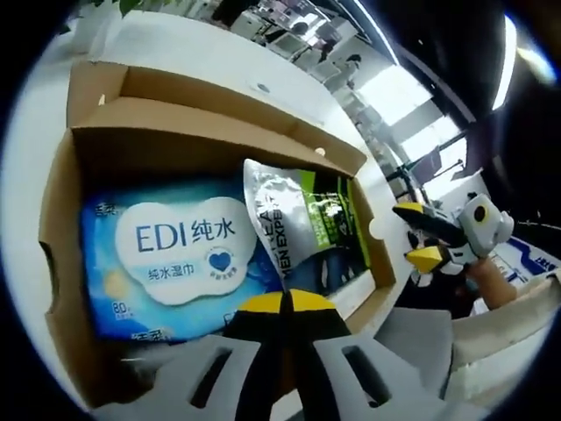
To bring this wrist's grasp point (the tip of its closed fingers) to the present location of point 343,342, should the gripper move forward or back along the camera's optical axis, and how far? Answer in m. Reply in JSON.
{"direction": "back", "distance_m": 0.071}

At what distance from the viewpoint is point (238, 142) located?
11.8 cm

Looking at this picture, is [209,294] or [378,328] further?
[378,328]

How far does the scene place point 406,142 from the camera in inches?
151.82

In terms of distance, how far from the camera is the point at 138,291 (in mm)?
80

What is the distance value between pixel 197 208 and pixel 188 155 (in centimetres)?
3.9

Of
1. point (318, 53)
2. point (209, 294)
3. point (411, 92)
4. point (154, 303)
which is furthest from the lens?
point (411, 92)

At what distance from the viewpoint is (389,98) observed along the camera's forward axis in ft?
12.782

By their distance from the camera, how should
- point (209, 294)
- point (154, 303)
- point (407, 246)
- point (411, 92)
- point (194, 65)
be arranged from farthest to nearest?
1. point (411, 92)
2. point (407, 246)
3. point (194, 65)
4. point (209, 294)
5. point (154, 303)

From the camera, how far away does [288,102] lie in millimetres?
452

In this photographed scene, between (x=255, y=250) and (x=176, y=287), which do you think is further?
(x=255, y=250)

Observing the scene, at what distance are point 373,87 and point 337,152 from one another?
5661 mm

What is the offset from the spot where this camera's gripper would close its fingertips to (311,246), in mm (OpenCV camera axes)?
(23, -20, 27)

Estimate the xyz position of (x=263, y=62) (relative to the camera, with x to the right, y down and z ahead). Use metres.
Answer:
(-0.088, -0.537, 0.522)

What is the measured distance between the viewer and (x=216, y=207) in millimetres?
135

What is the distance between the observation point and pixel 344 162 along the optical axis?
0.255 metres

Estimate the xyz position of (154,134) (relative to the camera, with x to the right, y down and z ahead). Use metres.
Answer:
(-0.075, -0.042, 0.079)

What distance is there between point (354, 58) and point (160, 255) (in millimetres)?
4027

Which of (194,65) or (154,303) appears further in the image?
(194,65)

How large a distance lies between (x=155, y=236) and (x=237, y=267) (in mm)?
64

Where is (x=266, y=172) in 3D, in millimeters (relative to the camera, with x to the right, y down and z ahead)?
(-17, -29, 144)

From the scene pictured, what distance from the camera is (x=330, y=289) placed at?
0.154 metres

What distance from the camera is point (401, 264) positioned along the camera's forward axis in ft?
1.610

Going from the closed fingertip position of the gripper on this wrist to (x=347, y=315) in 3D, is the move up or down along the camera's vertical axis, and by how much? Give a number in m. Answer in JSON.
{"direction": "down", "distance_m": 0.049}

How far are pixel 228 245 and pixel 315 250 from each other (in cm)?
7.1

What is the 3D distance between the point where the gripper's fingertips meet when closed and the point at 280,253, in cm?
1.9

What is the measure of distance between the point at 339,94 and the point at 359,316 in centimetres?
442.5
